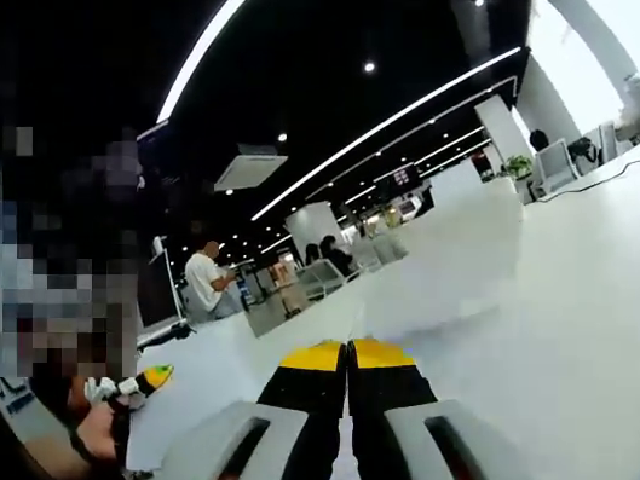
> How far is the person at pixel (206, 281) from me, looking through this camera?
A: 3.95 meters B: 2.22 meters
B
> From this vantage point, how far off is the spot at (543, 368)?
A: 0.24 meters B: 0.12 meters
B
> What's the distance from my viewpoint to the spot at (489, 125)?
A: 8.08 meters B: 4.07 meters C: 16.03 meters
B
